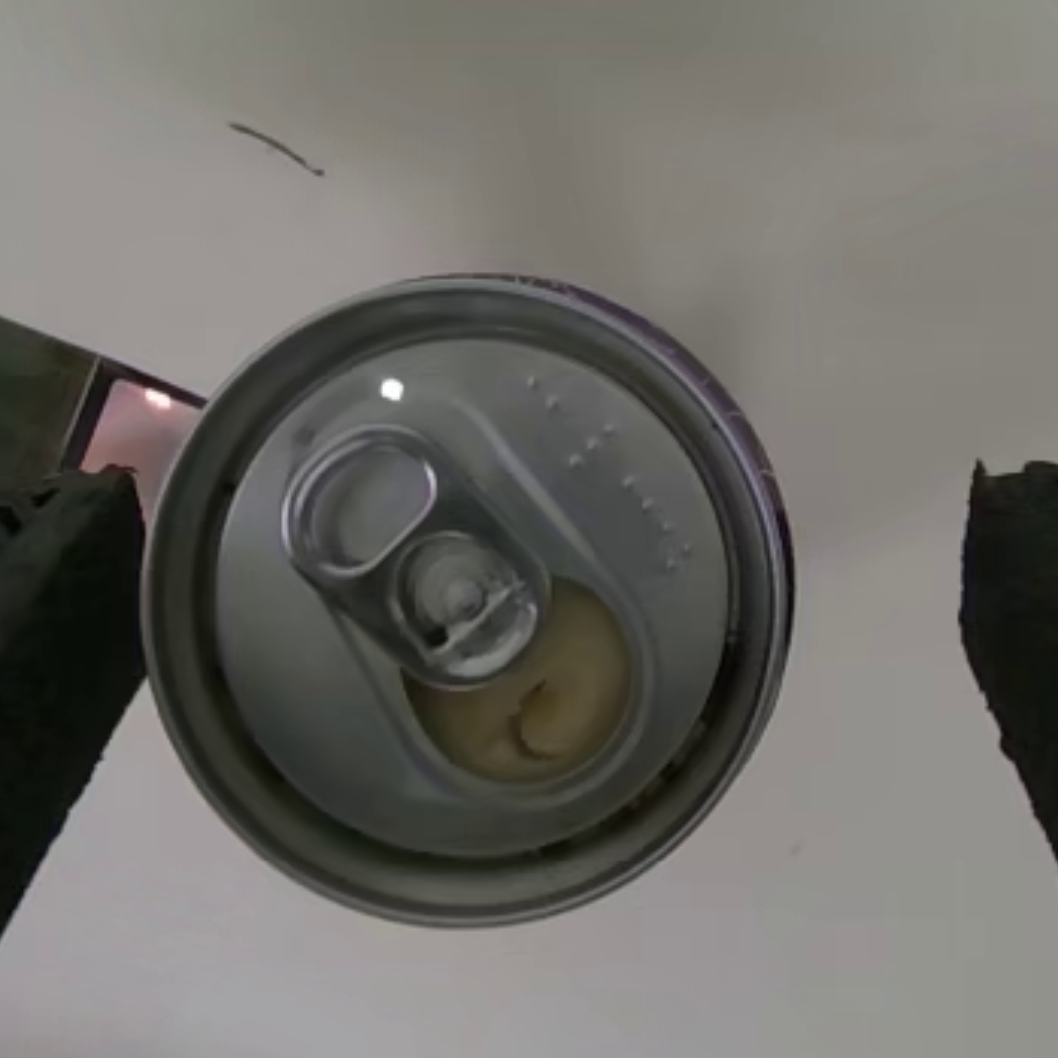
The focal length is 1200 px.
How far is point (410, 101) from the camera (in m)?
0.261
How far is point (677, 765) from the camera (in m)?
0.118
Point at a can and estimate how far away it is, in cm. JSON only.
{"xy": [471, 553], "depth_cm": 10.8}
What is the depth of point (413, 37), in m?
0.261
